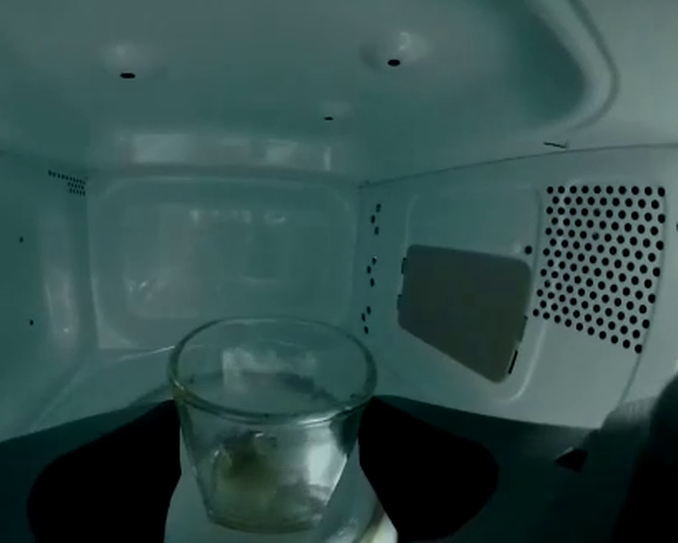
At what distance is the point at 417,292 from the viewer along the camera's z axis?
0.693 ft

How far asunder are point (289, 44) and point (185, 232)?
0.638 feet

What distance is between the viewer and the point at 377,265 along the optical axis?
264mm

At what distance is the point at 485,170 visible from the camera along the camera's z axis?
0.156 m

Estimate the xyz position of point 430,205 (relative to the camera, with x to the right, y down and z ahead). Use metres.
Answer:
(0.074, -0.052, 0.202)

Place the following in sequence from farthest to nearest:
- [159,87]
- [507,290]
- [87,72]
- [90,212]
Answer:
[90,212], [507,290], [159,87], [87,72]

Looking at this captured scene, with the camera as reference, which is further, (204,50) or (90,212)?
(90,212)

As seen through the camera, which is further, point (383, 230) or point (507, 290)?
point (383, 230)

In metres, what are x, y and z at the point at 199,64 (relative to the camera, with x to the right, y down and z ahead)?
(-0.059, -0.099, 0.085)

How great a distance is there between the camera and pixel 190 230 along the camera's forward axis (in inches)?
8.51

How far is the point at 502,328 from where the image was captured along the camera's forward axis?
13.9 cm

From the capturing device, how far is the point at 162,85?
0.093 m

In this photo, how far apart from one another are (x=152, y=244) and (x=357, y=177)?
8.60 inches

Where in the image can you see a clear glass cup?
(274, 420)

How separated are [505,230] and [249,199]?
21.4cm

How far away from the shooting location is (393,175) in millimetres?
236

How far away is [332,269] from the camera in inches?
11.34

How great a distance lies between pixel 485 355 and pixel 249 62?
0.667 ft
